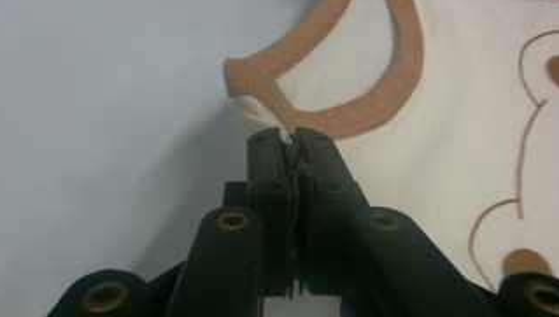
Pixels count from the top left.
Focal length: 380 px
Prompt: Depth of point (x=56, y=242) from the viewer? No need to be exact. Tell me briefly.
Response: About 14 centimeters from the camera.

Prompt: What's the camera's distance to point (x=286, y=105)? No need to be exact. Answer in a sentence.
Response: Its depth is about 15 centimeters.

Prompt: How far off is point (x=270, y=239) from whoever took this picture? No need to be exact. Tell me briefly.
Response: 8 centimeters.

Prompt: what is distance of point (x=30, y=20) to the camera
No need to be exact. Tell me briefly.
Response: 18 centimeters or so.

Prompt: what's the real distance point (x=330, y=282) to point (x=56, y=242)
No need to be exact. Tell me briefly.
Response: Around 11 centimeters.

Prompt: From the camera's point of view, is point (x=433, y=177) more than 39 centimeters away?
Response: Nope.

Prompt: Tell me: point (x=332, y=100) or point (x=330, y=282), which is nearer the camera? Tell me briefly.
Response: point (x=330, y=282)

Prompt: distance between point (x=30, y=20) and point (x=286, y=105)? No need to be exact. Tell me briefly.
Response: Roughly 14 centimeters.

